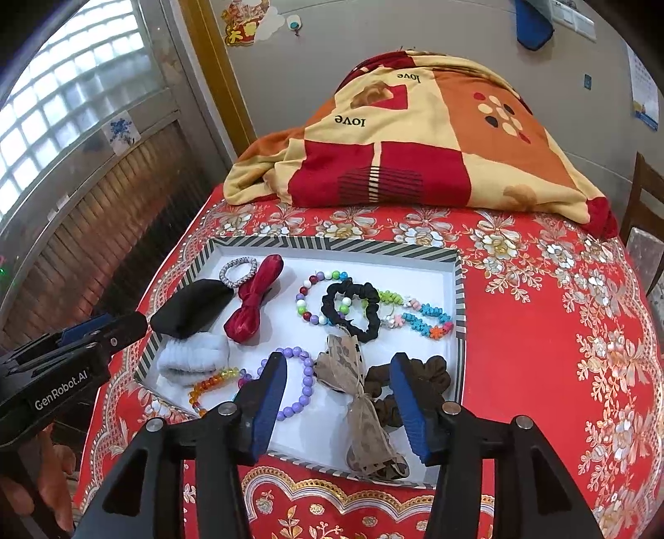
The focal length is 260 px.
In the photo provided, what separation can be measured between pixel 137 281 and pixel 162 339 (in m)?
0.288

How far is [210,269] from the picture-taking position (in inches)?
13.36

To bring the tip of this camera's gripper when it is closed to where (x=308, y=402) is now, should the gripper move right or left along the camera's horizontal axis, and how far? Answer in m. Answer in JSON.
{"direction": "left", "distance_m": 0.024}

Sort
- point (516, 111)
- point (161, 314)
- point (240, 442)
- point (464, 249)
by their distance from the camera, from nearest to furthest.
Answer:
1. point (240, 442)
2. point (161, 314)
3. point (464, 249)
4. point (516, 111)

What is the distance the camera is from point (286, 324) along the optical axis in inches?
10.66

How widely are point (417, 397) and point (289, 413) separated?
15.8 cm

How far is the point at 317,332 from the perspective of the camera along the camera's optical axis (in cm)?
26.0

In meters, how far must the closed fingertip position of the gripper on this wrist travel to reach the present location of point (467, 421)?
0.075

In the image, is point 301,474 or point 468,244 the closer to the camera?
point 301,474

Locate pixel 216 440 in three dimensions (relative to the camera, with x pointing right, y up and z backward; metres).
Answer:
(-0.035, -0.044, -0.062)

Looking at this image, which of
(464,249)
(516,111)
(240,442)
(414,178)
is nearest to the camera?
(240,442)

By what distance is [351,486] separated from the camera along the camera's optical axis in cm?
16.8

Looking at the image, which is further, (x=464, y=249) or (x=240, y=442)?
(x=464, y=249)

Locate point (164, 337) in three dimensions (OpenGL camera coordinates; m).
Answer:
(-0.213, -0.055, -0.269)

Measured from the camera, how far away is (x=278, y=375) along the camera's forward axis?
106mm

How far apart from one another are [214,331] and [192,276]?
8.9cm

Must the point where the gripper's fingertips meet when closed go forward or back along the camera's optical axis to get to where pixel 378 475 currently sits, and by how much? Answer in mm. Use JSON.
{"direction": "forward", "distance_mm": 20}

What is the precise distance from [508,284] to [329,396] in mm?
238

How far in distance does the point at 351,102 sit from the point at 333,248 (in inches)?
13.81

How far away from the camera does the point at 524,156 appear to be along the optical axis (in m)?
0.300

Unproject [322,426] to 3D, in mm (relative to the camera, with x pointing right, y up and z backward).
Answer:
(-10, -116, -203)

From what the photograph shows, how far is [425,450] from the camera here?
0.065 meters

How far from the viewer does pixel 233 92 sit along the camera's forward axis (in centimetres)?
53.6

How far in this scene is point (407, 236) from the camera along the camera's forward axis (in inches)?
12.63

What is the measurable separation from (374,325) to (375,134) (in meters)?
0.329

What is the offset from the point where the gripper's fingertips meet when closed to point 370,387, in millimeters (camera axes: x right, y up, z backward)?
(28, -38, -63)

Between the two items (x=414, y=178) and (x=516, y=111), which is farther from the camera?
(x=516, y=111)
